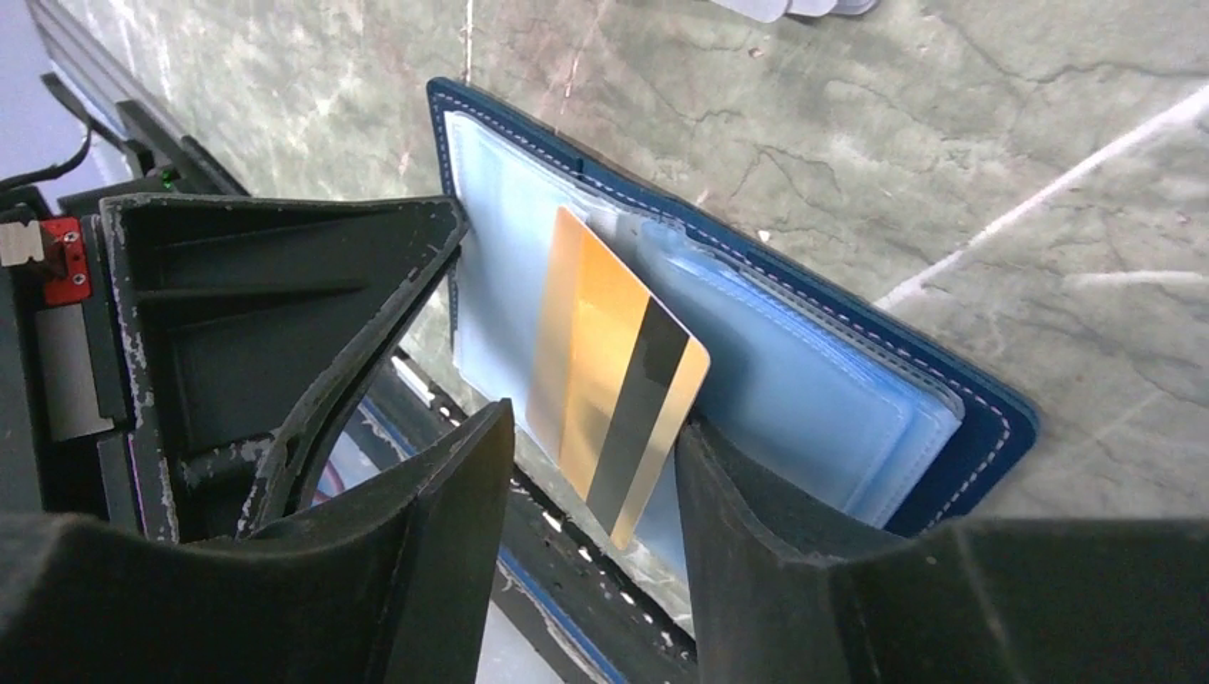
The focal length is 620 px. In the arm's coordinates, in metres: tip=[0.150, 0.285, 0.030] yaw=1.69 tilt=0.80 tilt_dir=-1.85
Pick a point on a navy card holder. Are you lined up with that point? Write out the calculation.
Navy card holder: pixel (985, 429)
Going straight down, the gripper lands at: (613, 401)
Gap right in the image ≈ 0.074 m
Gap up in the image ≈ 0.027 m (measured in the arm's xy plane; from this camera angle, the point appears below the landing spot)
Image right, in the arm's axes = (cos(yaw), sin(yaw)) = (cos(1.69), sin(1.69)) = (-0.119, 0.993)
Image up, in the arm's axes = (-sin(yaw), cos(yaw)) = (-0.993, -0.119)
Move = gap right * image right + gap up * image up = 0.074 * (-0.119, 0.993) + 0.027 * (-0.993, -0.119) = (-0.036, 0.070) m
Goal = tip + move = (0.150, 0.285) + (-0.036, 0.070) = (0.114, 0.355) m
Length of the move = sqrt((-0.036)^2 + 0.070^2) = 0.079 m
Lined up (within 0.02 m)? 0.079 >= 0.02, so no
